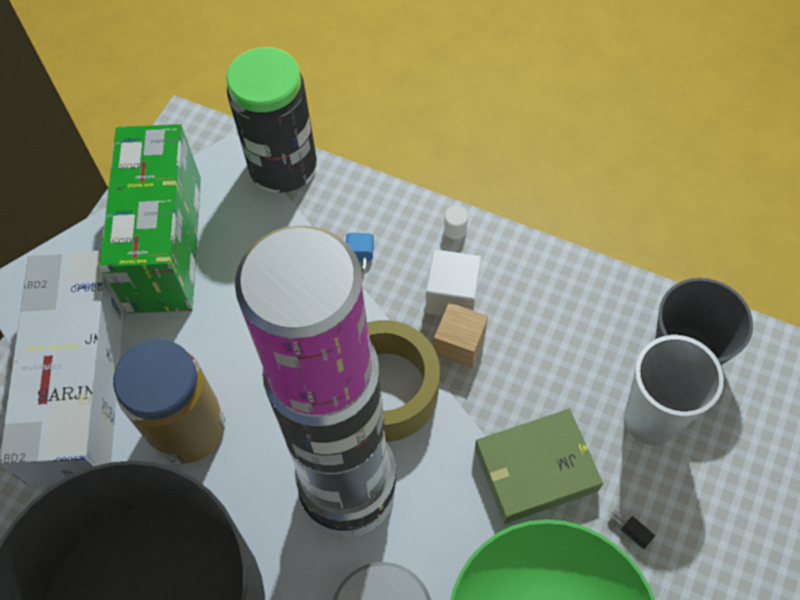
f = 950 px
depth reading for the plug at pixel [632, 527] = 82.4 cm
lens-to-point [242, 529] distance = 84.3 cm
straight-line distance the block at pixel [452, 281] to the cup at pixel [706, 316] = 24.2 cm
